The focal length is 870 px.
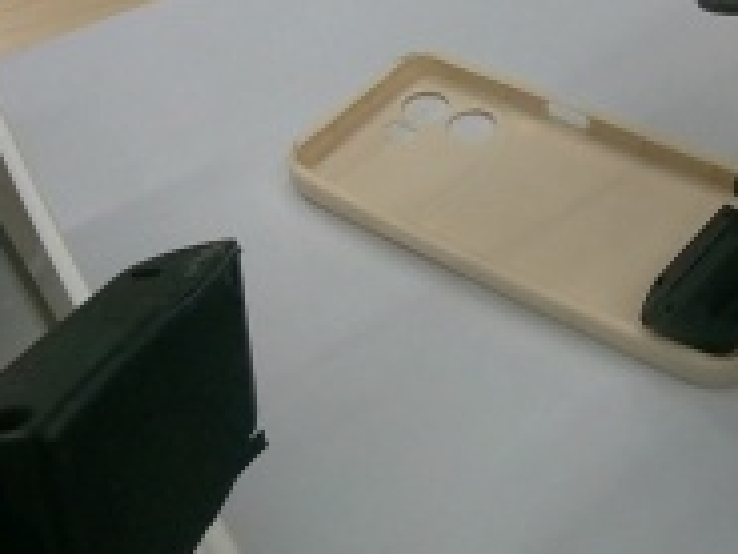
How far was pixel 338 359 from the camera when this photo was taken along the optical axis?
0.828 ft

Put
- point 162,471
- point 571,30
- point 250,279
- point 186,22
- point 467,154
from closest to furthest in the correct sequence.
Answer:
point 162,471, point 250,279, point 467,154, point 571,30, point 186,22

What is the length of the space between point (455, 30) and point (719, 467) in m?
0.22

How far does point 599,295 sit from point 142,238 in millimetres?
147

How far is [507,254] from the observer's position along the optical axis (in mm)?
272

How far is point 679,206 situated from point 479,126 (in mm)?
81

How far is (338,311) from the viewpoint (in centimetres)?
26.5

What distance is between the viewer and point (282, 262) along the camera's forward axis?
0.924ft

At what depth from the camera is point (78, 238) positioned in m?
0.30

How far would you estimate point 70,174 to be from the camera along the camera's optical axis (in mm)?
324

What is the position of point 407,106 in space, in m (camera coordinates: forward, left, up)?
(0.329, -0.015, 0.064)

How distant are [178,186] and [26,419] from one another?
249mm

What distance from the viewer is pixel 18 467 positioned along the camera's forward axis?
68mm

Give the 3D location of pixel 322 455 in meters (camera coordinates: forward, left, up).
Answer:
(0.232, 0.010, -0.045)

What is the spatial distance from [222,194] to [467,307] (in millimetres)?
98

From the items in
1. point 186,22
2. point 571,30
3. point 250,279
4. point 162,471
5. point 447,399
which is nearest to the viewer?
point 162,471

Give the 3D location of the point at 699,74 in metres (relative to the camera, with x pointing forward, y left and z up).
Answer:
(0.326, -0.131, 0.081)

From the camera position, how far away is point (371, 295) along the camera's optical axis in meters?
0.27

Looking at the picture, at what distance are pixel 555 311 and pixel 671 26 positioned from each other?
0.558ft

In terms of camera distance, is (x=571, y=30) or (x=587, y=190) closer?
(x=587, y=190)

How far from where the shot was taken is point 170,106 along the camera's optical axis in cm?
34.6

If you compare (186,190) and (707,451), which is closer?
(707,451)

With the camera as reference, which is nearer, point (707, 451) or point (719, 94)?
point (707, 451)
